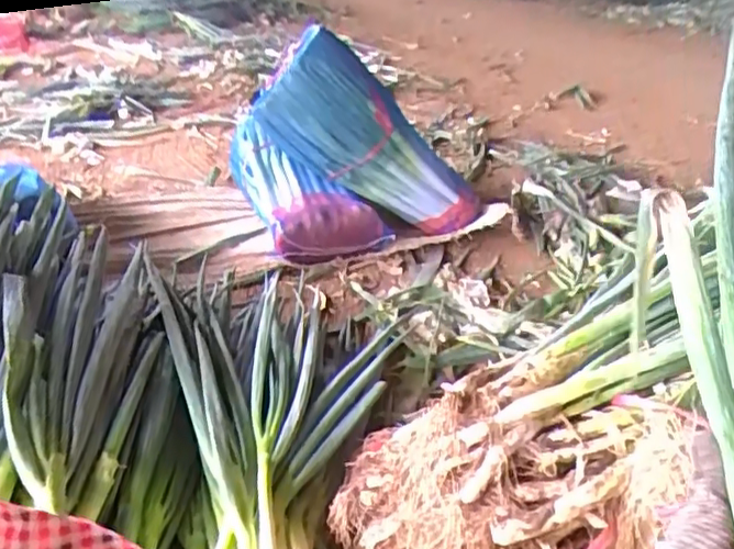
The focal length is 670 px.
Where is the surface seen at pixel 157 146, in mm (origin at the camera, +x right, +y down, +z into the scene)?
(-740, -452, 2351)

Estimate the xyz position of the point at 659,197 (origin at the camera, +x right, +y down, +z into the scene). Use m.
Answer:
(0.223, -0.059, 0.507)

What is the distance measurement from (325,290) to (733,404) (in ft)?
3.835

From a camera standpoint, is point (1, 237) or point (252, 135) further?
point (252, 135)

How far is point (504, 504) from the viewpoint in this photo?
2.499 ft

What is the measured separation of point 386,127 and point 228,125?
1000mm

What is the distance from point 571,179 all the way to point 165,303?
5.119ft

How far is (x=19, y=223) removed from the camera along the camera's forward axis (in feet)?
3.784

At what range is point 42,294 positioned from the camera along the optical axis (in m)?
1.043

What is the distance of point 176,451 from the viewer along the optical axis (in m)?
0.954

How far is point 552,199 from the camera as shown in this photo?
208.1 cm

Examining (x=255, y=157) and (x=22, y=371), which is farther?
(x=255, y=157)

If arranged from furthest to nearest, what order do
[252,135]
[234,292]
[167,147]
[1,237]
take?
[167,147], [252,135], [234,292], [1,237]

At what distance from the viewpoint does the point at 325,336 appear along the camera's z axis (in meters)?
1.350

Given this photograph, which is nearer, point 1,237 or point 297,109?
point 1,237

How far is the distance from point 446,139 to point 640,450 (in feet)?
5.811

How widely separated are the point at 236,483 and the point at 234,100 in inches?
79.02

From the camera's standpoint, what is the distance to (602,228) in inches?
70.82

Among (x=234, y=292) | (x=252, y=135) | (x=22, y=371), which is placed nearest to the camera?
(x=22, y=371)

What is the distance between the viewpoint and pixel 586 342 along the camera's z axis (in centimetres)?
88.2

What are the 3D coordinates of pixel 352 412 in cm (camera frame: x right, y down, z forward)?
(-2.3, 21.7, 104.6)

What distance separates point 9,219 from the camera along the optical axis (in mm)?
1115

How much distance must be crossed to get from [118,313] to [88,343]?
0.077 metres
